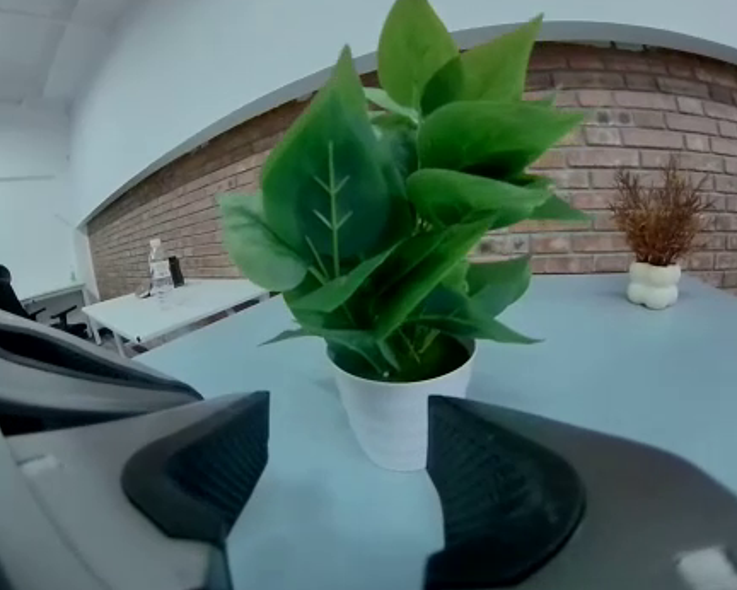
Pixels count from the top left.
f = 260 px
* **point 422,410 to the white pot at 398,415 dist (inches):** 0.6
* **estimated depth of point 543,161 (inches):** 22.4
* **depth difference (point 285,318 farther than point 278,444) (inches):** 12.8
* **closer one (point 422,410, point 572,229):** point 422,410
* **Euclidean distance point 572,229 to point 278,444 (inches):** 31.2
